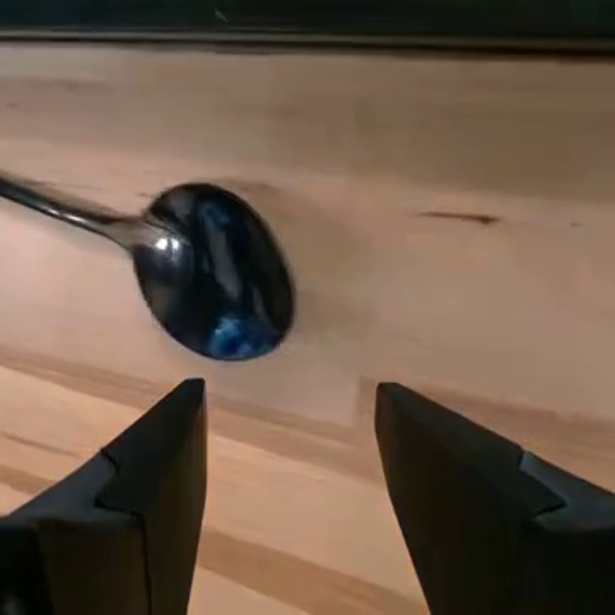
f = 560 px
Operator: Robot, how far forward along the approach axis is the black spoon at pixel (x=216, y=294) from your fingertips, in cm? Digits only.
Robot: 2.3
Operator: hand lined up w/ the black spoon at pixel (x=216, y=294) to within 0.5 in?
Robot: No
